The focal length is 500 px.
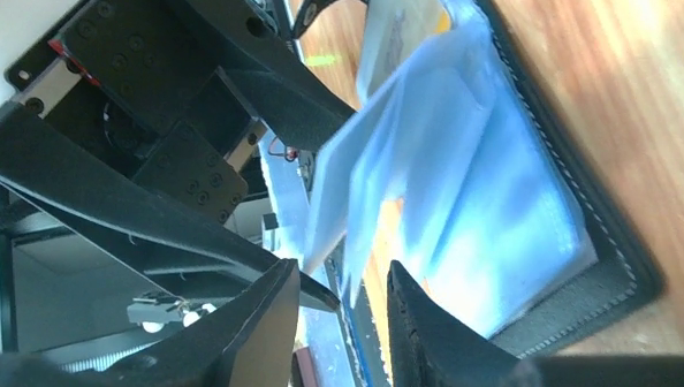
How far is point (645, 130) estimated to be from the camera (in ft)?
0.31

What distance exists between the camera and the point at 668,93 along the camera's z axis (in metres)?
0.09

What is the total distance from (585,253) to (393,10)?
0.11 meters

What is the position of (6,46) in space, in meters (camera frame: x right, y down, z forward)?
(-0.111, -0.048, 0.167)

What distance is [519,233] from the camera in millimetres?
126

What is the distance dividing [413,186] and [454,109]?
0.03 meters

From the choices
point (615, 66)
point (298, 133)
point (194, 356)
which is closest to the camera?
point (194, 356)

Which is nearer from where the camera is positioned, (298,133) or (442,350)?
(442,350)

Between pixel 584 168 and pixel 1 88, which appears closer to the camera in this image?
pixel 584 168

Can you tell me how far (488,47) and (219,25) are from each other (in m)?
0.11

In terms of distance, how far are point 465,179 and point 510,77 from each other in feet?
0.11

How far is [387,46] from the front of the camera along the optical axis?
0.639 feet

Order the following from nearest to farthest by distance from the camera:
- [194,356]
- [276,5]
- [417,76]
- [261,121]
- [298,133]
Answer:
1. [194,356]
2. [417,76]
3. [298,133]
4. [261,121]
5. [276,5]

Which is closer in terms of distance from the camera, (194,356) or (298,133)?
(194,356)

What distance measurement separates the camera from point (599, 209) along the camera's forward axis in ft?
0.35

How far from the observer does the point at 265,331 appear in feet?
0.32

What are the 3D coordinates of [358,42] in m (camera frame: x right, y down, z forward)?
(0.009, -0.079, 0.260)

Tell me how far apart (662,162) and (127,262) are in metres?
0.17

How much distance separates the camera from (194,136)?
21.0cm

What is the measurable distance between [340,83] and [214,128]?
10.4cm

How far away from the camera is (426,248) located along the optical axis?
0.18 meters

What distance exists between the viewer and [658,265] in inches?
3.81

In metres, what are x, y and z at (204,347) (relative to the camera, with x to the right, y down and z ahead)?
(-0.022, 0.025, 0.081)
